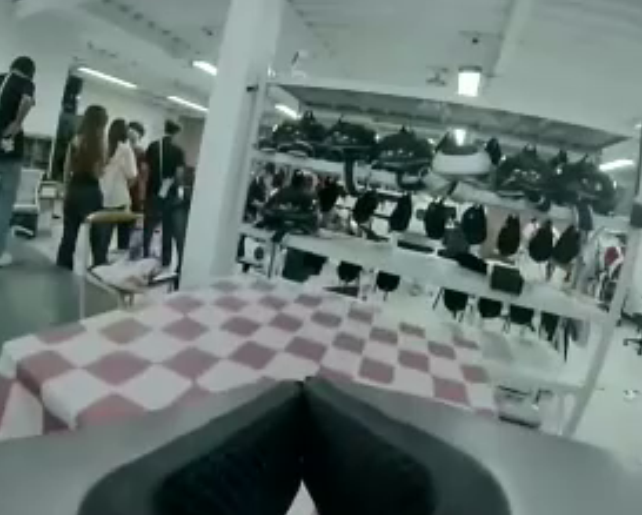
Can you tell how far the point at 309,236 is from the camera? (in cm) The camera's distance to the point at 309,236 comes out to 195 centimetres.
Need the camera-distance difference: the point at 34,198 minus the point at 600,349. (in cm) From the viewpoint, the point at 34,198 is farther than the point at 600,349 by approximately 210 centimetres.
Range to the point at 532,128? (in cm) The point at 532,128 appears at a camera distance of 163 centimetres.
